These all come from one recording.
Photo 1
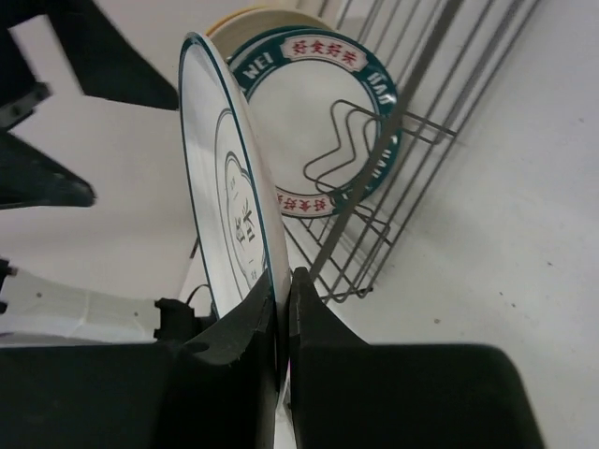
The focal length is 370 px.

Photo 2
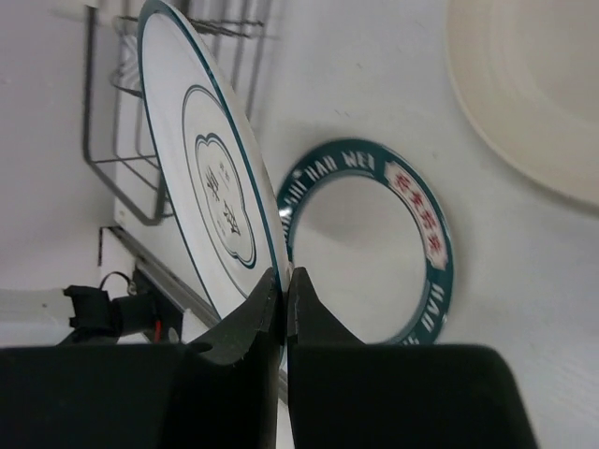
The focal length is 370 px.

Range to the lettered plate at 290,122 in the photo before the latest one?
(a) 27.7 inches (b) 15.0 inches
b

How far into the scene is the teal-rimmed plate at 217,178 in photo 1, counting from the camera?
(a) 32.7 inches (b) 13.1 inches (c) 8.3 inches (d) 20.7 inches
c

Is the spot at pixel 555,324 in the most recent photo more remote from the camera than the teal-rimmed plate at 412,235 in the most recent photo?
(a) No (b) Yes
a

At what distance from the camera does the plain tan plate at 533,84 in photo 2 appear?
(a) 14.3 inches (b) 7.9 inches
b

